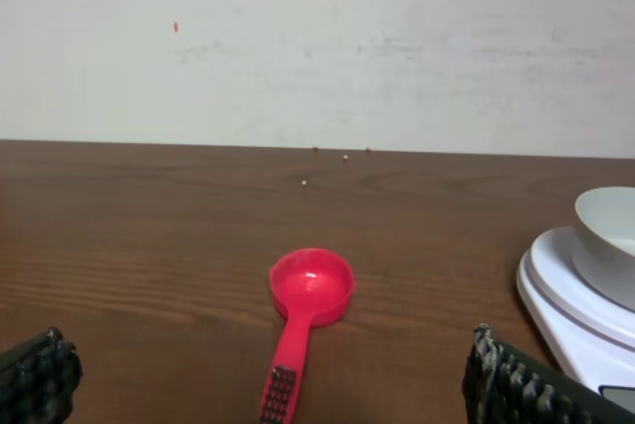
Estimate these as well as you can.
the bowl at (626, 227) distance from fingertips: 375 mm
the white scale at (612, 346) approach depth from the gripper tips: 136 mm
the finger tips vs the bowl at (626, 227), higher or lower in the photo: Lower
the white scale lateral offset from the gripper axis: Right: 225 mm
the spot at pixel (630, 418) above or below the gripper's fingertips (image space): Below
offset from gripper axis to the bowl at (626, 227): Right: 287 mm; down: 86 mm
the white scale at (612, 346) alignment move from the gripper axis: Right: 225 mm; down: 127 mm
